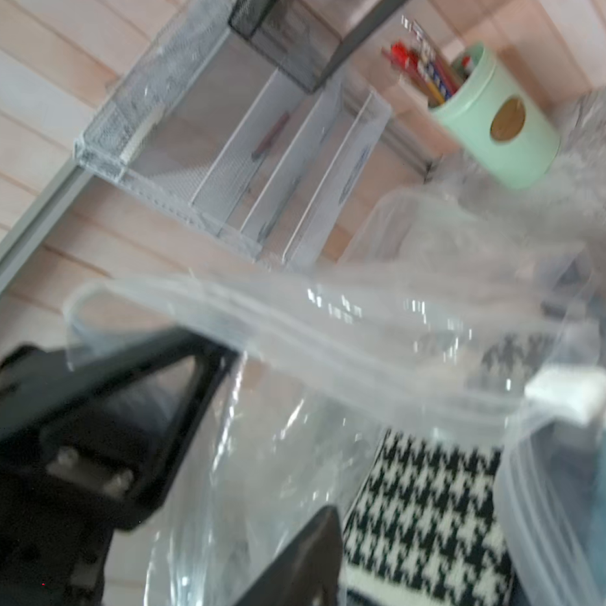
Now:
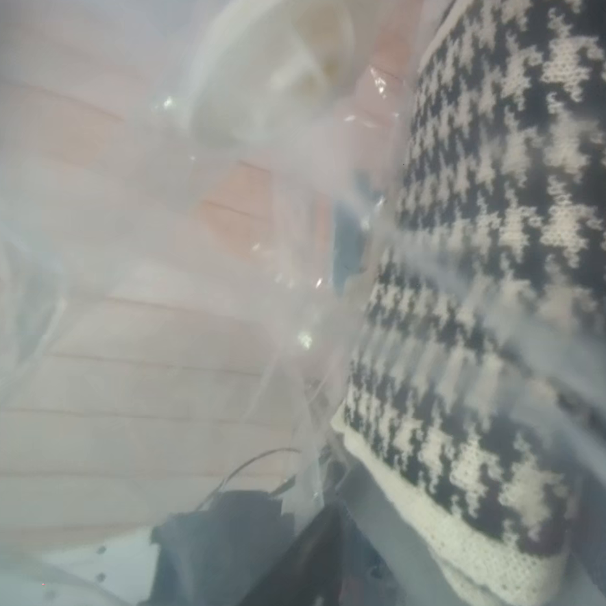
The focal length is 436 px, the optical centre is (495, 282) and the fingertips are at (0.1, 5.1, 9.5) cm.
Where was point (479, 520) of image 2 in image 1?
[461, 604]
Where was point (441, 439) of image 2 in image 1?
[439, 559]
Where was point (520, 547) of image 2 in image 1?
out of view
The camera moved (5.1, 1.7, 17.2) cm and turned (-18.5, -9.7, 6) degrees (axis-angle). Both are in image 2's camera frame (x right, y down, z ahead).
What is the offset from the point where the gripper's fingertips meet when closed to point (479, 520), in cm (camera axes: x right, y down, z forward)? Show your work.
In image 1: (461, 604)
Lens distortion: small, but non-square pixels can throw off triangulation
Estimated depth ≈ 14.8 cm
Right of the camera ≈ -0.5 cm
Down from the camera ≈ 7.5 cm
Offset = (right, down, depth) - fingertips = (-0.5, 7.5, 14.8) - (0.1, 5.1, 9.5) = (-0.6, 2.4, 5.3) cm
Would the fingertips close on that exact spot? no
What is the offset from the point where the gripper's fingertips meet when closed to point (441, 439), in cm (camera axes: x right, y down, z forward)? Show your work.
In image 1: (439, 559)
Lens distortion: small
With the camera's turn undone = (439, 559) rotated by (18.5, 9.7, -6) degrees = (535, 390)
Shift in x = 535 - 441 = 94 px
Pixels from centre = 535 - 495 = 40 px
Depth = (focal length * move right - pixels from centre * move ahead) / shift = (436 * 5.1 - 40 * 17.2) / 94 = (2223.6 - 688) / 94 = 1535.6 / 94 = 16.3 cm
Right of the camera ≈ -2.0 cm
Down from the camera ≈ 5.5 cm
Offset = (right, down, depth) - fingertips = (-2.0, 5.5, 16.3) - (0.1, 5.1, 9.5) = (-2.1, 0.4, 6.8) cm
Would the fingertips close on that exact spot? no
